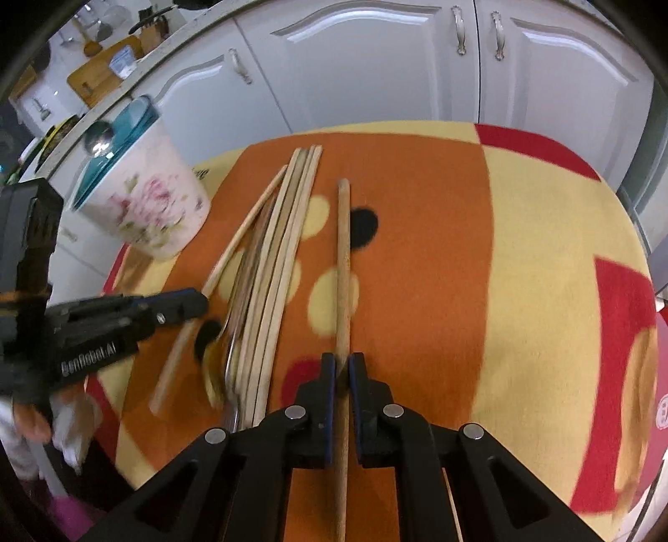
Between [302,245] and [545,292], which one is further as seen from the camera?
[302,245]

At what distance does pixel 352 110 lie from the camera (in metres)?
0.456

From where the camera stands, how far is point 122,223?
0.499ft

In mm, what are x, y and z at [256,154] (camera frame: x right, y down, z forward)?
(-93, -164, 253)

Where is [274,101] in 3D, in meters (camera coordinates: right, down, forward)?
(-0.146, -0.453, 0.458)

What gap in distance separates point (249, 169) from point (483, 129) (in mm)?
244

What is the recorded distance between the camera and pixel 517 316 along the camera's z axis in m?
0.114

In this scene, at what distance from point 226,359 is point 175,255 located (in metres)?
0.139

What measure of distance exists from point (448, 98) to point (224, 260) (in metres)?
0.509

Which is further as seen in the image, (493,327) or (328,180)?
(328,180)

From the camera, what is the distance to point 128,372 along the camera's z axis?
0.172 m

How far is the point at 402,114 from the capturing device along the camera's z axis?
0.433m

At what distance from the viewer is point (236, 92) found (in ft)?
1.424

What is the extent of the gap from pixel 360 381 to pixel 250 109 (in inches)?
26.17

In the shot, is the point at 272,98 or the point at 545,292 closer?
the point at 545,292

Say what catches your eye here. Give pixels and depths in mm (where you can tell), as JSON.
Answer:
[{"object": "metal spoon", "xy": [99, 134]}, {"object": "round brown stick", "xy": [342, 259], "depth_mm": 153}]

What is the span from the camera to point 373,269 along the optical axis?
150 millimetres

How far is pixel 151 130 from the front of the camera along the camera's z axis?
128 millimetres
